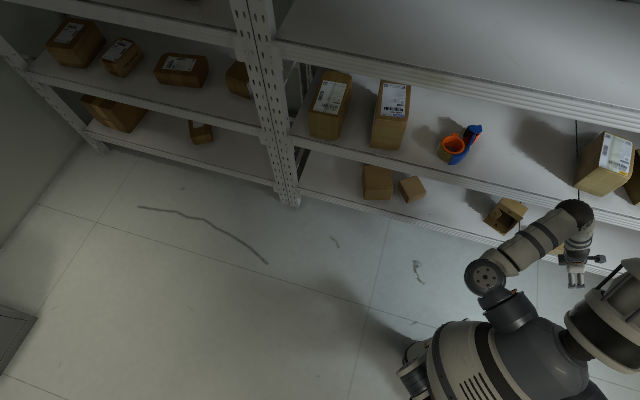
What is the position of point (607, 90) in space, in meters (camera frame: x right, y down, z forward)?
(0.746, -0.284, 0.889)

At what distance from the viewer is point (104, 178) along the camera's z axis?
2097 millimetres

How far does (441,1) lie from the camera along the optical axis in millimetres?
1067

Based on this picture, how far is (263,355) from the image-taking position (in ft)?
5.346

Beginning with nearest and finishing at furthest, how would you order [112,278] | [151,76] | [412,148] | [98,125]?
1. [412,148]
2. [151,76]
3. [112,278]
4. [98,125]

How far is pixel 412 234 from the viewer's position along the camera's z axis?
1.899 m

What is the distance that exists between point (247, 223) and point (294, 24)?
3.867 feet

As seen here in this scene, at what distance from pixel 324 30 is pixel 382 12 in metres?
0.195

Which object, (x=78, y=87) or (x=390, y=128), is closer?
(x=390, y=128)

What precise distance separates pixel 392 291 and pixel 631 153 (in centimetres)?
110.4

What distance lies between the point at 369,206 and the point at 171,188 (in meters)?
1.192

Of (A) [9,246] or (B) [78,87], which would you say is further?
(A) [9,246]

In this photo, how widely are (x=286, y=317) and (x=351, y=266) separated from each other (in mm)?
423

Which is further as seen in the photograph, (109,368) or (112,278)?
(112,278)

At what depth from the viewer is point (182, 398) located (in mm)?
1553

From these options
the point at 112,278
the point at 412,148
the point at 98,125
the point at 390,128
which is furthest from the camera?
the point at 98,125

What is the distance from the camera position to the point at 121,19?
111.4 cm

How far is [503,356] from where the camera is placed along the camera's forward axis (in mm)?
844

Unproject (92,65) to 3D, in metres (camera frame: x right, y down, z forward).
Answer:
(-1.061, -0.628, 1.597)

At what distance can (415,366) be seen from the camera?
41.80 inches

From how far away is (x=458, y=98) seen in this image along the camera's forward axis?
1.471m

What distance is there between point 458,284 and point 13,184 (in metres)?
2.450

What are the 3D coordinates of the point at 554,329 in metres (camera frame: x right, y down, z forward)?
(0.556, 0.307, 0.812)
